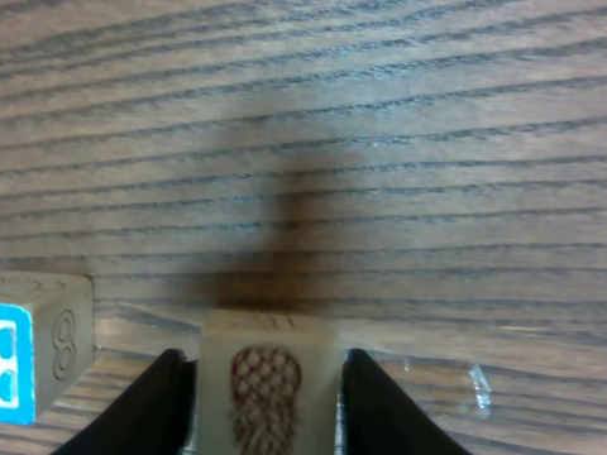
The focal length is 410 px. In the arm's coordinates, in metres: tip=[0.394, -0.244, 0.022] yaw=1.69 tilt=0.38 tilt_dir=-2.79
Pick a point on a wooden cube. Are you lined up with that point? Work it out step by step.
Wooden cube: at (271, 354)
Spot straight below the gripper: (249, 373)
Offset right in the image ≈ 0.006 m
Offset up in the image ≈ 0.010 m
Image right, in the arm's axes = (cos(yaw), sin(yaw)) = (cos(1.69), sin(1.69)) = (-0.119, 0.993)
Image up, in the arm's axes = (-sin(yaw), cos(yaw)) = (-0.993, -0.119)
Move = offset right × image right + offset up × image up = 0.006 × (-0.119, 0.993) + 0.010 × (-0.993, -0.119) = (-0.011, 0.005) m
Target = tip + move = (0.394, -0.244) + (-0.011, 0.005) = (0.383, -0.239) m
Length of the move = √((-0.011)² + 0.005²) = 0.012 m
Lined up (within 0.02 m)? 0.012 < 0.02, so yes
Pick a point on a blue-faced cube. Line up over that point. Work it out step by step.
Blue-faced cube: at (4, 327)
Spot straight below the gripper: (249, 373)
Offset right in the image ≈ -0.058 m
Offset up in the image ≈ 0.010 m
Image right, in the arm's axes = (cos(yaw), sin(yaw)) = (cos(1.69), sin(1.69)) = (-0.119, 0.993)
Image up, in the arm's axes = (-sin(yaw), cos(yaw)) = (-0.993, -0.119)
Move = offset right × image right + offset up × image up = -0.058 × (-0.119, 0.993) + 0.010 × (-0.993, -0.119) = (-0.003, -0.059) m
Target = tip + move = (0.394, -0.244) + (-0.003, -0.059) = (0.391, -0.303) m
Length of the move = √((-0.003)² + (-0.059)²) = 0.059 m
Lined up before moving (within 0.02 m)? 0.059 ≥ 0.02, so no
